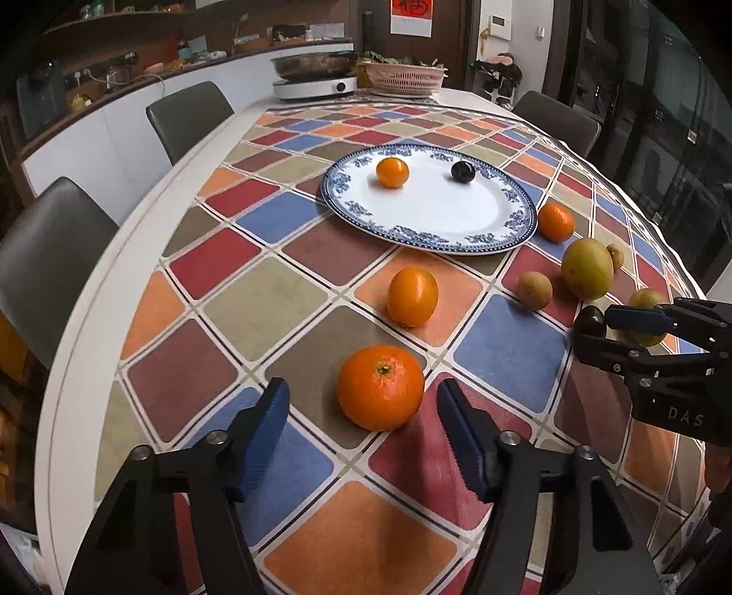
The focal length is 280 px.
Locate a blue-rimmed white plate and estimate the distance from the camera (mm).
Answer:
(430,215), 233 mm

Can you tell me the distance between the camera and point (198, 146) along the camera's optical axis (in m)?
0.42

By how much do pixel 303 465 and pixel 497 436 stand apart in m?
0.09

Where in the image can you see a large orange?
(381, 387)

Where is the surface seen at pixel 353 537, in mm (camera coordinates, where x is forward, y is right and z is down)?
(99, -4, 104)

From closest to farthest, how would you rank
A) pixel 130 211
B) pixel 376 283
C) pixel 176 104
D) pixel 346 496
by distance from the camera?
pixel 346 496
pixel 376 283
pixel 176 104
pixel 130 211

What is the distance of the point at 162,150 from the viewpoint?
829 mm

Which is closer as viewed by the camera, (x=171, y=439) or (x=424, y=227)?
(x=171, y=439)

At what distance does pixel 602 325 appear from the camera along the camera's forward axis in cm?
14.2

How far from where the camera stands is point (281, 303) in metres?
0.18

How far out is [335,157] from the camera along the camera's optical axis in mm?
323

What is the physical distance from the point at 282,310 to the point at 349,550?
0.476 ft

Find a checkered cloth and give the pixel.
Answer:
[284, 293]

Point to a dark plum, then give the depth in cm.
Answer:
[463, 172], 26.6 cm

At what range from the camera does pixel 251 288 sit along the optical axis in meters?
0.19

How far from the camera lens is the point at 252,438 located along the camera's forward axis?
0.250 ft

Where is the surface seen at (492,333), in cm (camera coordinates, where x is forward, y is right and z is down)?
(16.5, 8.2, 1.4)

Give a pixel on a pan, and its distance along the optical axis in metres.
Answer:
(316, 76), 0.552 metres

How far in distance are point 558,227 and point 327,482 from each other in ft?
0.89

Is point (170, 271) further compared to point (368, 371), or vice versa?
point (170, 271)

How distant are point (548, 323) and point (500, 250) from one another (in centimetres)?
6.6

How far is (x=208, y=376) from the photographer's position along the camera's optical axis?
0.15 meters
